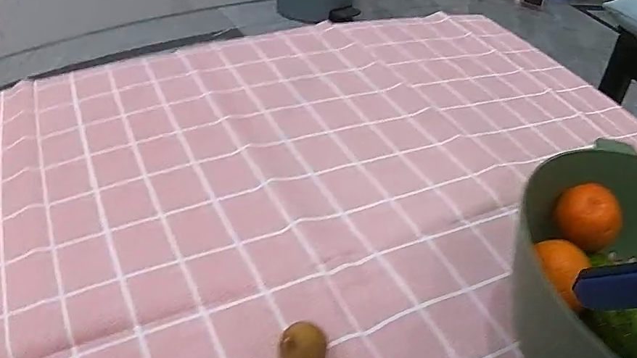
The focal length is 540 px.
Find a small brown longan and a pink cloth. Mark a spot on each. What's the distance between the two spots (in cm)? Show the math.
Small brown longan: at (301, 345), depth ≈ 27.2 cm
Pink cloth: at (27, 263), depth ≈ 30.7 cm
Gap across the image ≈ 19.5 cm
Depth gap = 30.7 - 27.2 = 3.5 cm
Straight-line distance = √(gap across the image² + depth gap²) = √(19.5² + 3.5²) = 19.8 cm
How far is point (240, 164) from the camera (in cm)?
39.9
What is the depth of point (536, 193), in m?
0.31
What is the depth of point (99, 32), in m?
1.44
